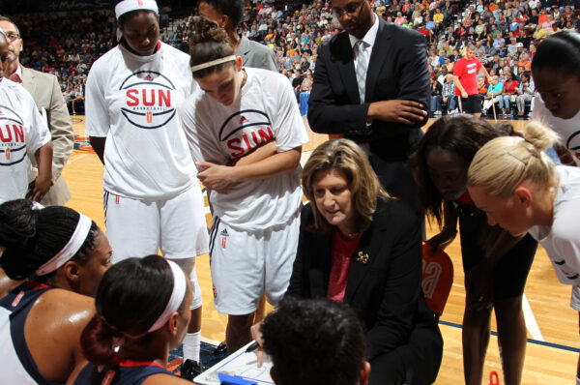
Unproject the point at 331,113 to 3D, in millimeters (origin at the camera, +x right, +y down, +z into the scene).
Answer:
(204, -391, 2662)

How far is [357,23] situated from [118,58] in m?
1.32

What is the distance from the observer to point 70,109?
22703 millimetres

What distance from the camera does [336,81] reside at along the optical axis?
2.71m

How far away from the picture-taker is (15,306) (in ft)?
5.96

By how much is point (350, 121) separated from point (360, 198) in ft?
1.67

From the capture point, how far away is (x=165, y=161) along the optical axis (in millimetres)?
2959

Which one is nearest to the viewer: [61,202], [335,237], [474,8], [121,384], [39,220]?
[121,384]

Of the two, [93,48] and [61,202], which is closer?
[61,202]

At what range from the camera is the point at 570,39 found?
2.21m

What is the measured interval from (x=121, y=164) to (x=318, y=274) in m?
1.35

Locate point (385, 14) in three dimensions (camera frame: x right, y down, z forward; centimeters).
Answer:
(348, -648, 1962)

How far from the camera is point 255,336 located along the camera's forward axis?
7.06 ft

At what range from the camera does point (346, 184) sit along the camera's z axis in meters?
2.23

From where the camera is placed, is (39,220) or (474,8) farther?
(474,8)

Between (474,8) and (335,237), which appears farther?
(474,8)

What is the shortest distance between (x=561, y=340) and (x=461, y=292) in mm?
948

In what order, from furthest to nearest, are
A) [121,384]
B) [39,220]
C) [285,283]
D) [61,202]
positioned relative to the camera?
[61,202]
[285,283]
[39,220]
[121,384]

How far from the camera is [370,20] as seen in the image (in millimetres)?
2615

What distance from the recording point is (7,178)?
3023 mm

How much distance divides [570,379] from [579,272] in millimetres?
1501

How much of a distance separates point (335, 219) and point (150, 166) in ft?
3.99

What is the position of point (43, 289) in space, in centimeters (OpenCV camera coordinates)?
(-85, 34, 186)
